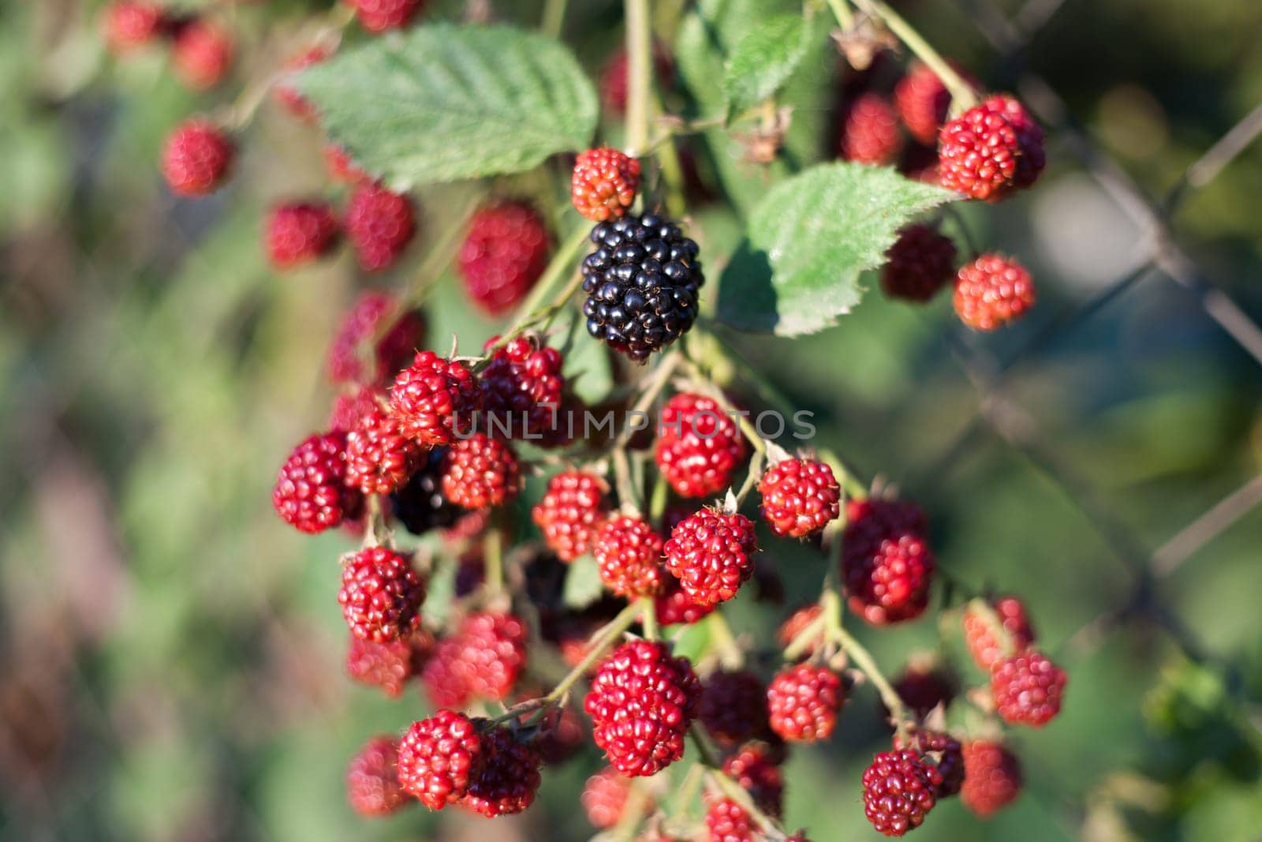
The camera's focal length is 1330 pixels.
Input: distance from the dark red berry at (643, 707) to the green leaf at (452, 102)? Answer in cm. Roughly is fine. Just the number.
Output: 10
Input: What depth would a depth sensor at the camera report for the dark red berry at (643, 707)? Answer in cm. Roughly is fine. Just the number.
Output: 16
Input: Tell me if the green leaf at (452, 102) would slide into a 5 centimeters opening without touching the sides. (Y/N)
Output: Y.
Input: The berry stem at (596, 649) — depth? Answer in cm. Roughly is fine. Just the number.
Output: 18
